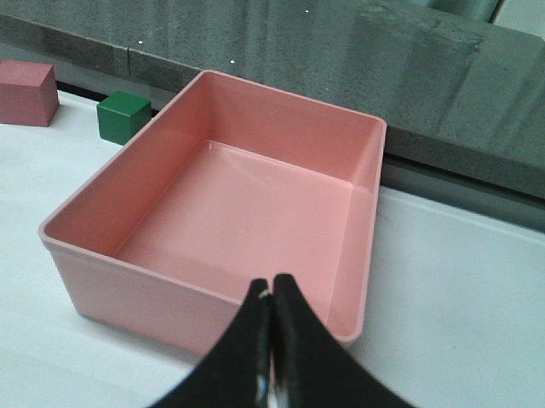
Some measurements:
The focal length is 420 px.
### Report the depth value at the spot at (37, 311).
Roughly 36.1 centimeters.

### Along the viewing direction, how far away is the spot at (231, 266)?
The depth is 42.8 centimeters.

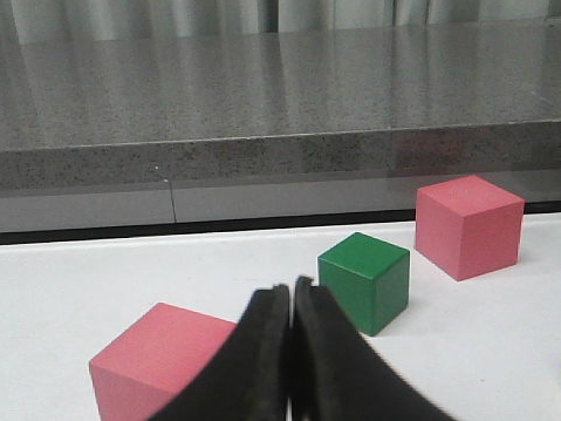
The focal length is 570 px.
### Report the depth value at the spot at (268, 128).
Roughly 53.8 centimeters.

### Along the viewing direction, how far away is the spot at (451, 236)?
The depth is 45.6 centimeters.

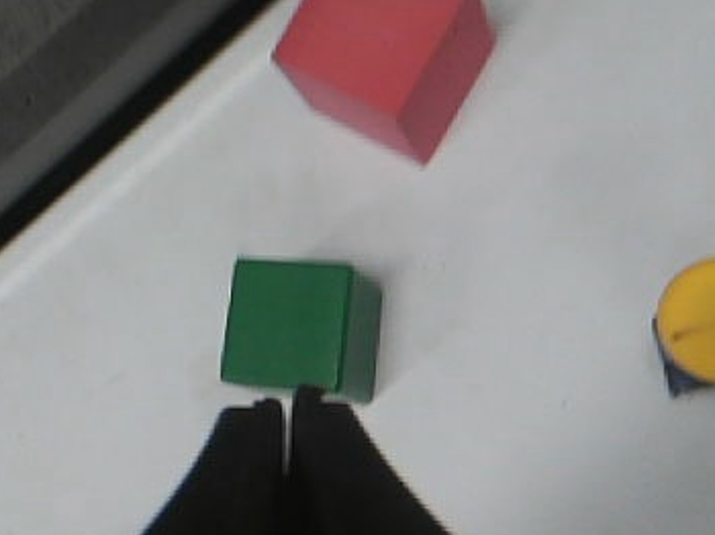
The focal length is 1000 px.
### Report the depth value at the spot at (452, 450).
Roughly 40.2 centimeters.

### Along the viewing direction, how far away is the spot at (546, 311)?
The depth is 40.4 centimeters.

